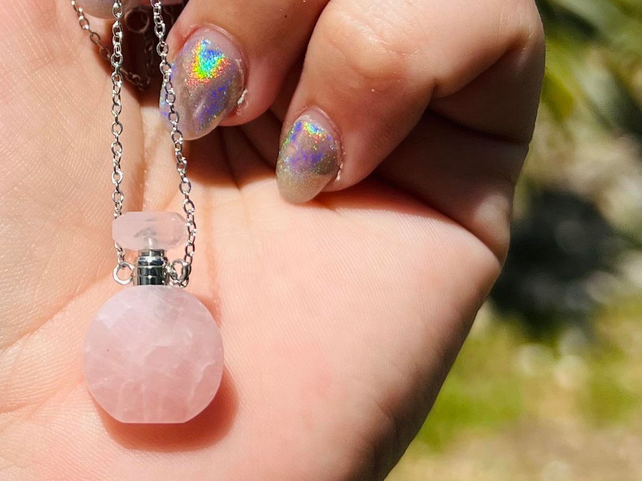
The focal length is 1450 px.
Prompt: How far is the faceted pink crystal bottle at (152, 333) from me, looking through this camera?
A: 13 centimeters
B: 19 centimeters
C: 27 centimeters
Response: B

Prompt: Check: the surface at (247, 291) nearer than 33 centimeters to camera?
A: No
B: Yes
Response: B

Prompt: Estimate how far from the lens the surface at (9, 365) is.
A: 32 centimeters
B: 50 centimeters
C: 20 centimeters
D: 13 centimeters
Response: C

Prompt: How far is the necklace at (150, 302) from where the picture was taken?
A: 11 centimeters
B: 19 centimeters
Response: B

